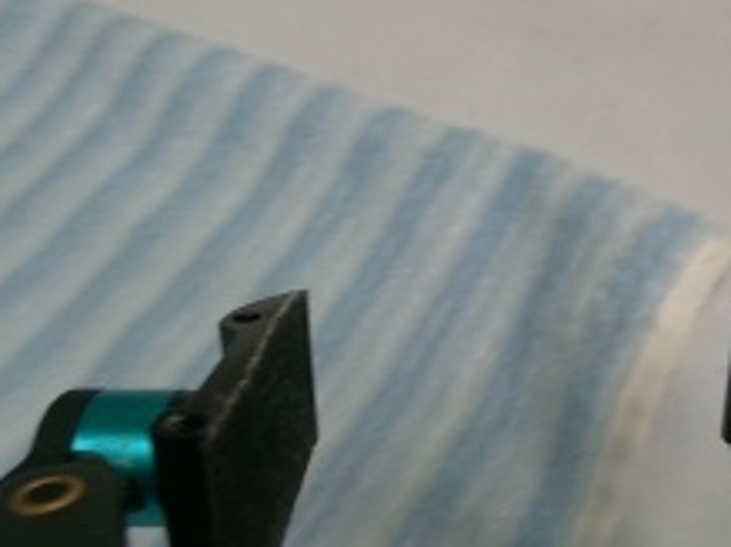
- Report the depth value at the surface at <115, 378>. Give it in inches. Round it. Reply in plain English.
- Measured from the camera, the surface at <115, 378> is 6 in away.
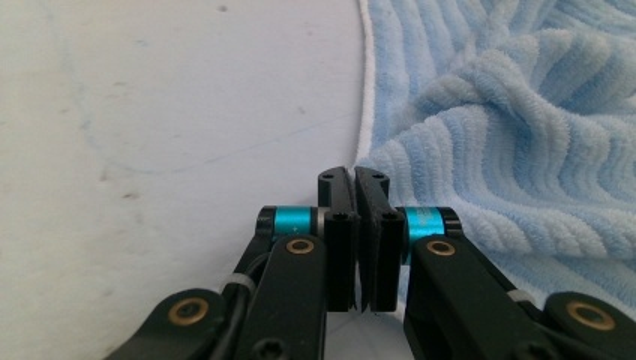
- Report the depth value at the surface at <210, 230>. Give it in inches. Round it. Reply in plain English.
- Measured from the camera, the surface at <210, 230> is 5 in away.
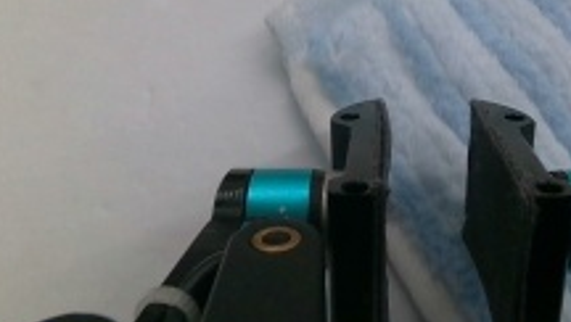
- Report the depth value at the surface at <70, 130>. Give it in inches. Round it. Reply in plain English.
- Measured from the camera, the surface at <70, 130> is 5 in away.
